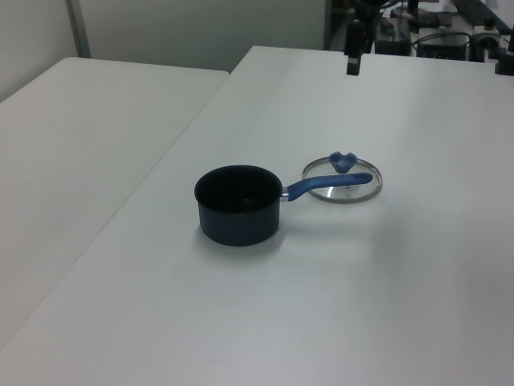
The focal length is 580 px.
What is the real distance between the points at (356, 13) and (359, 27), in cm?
3.5
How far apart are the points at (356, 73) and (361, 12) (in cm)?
10.4
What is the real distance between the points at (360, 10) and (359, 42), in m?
0.052
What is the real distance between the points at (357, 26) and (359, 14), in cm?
3.1
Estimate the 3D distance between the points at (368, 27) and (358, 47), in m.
0.049
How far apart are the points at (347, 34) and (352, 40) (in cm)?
1.2
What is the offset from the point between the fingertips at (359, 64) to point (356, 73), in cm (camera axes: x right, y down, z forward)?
-1.5, 2.6, -4.0
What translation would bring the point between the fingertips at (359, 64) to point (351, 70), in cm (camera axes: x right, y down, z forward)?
-2.4, 2.1, -4.6
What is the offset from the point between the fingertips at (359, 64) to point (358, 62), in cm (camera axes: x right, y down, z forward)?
-1.5, 1.0, -5.4
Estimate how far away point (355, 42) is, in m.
0.955
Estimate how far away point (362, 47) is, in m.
0.979
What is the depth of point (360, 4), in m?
0.949
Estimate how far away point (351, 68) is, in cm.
100.2
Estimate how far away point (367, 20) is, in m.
0.976
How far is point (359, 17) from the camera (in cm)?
96.4
